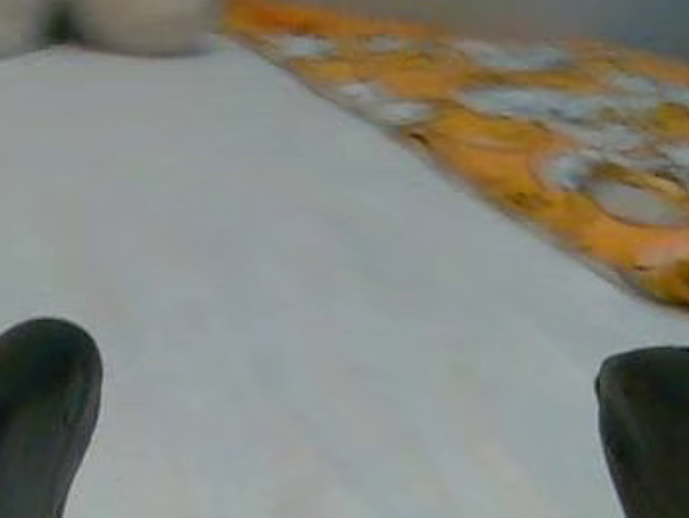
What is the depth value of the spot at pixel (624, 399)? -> Roughly 10.1 centimeters from the viewpoint.
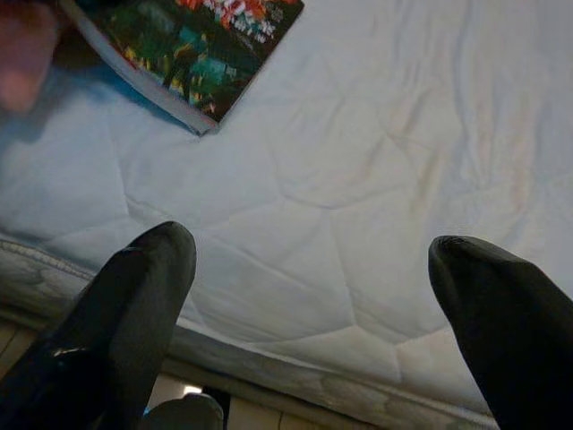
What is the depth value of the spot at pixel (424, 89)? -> Roughly 36.6 centimeters from the viewpoint.
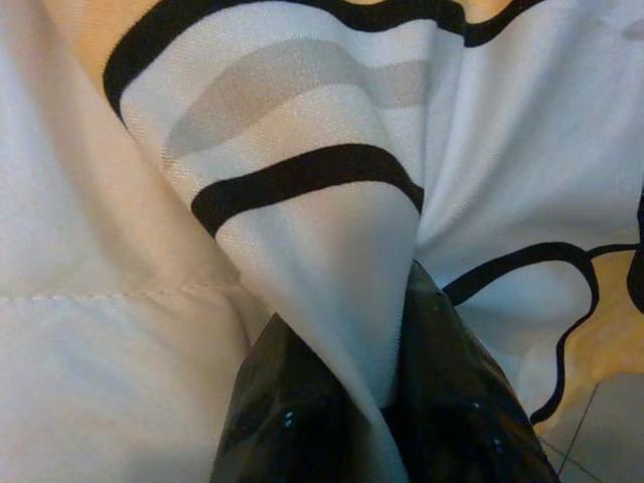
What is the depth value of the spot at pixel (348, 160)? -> Roughly 6.3 centimeters from the viewpoint.
